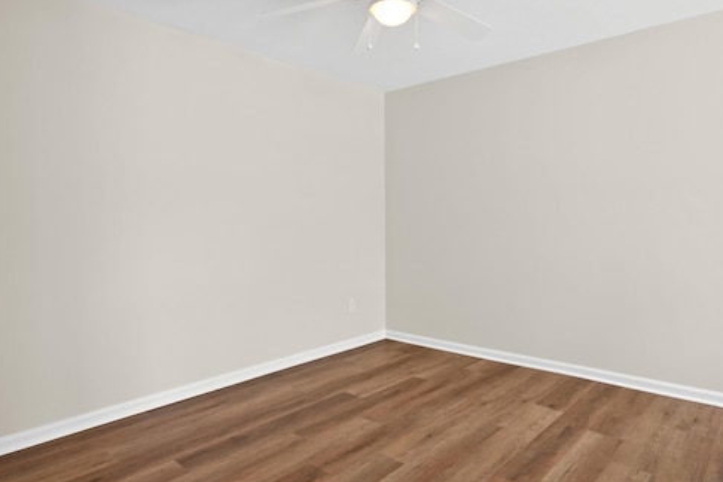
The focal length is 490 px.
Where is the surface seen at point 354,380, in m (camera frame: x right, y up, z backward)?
(-0.05, -0.98, -3.52)

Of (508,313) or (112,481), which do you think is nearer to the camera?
(112,481)

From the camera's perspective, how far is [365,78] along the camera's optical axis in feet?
13.6

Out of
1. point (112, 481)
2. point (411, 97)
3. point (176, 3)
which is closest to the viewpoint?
point (112, 481)

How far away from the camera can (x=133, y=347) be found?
296cm

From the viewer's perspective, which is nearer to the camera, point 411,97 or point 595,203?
point 595,203

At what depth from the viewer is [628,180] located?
3256 mm

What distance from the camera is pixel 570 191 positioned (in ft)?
11.6

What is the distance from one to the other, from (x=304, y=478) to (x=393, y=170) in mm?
2966

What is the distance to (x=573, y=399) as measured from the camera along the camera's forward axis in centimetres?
311

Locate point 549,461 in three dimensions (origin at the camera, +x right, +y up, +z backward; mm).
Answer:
(886, -1036, -2350)

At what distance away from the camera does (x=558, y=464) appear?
2322 millimetres

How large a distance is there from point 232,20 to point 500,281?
8.88 ft

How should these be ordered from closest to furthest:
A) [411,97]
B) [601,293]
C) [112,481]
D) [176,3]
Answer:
[112,481] → [176,3] → [601,293] → [411,97]

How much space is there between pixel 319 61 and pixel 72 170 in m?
1.90

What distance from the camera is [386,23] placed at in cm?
229

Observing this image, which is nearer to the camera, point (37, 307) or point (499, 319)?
point (37, 307)

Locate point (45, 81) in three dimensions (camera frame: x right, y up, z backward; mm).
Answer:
(-1669, 847, -2557)

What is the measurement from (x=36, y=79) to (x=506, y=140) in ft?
10.3

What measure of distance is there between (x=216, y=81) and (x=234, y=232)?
1048mm

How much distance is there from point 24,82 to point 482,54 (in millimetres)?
2897

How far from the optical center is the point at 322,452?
8.07 feet

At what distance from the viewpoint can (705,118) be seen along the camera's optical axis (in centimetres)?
294
